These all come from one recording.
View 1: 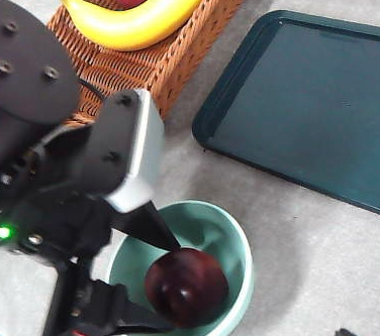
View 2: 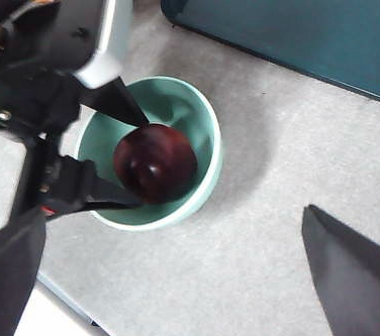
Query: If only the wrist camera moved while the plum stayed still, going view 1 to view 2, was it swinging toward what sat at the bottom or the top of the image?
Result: the bottom
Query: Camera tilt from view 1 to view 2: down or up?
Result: down
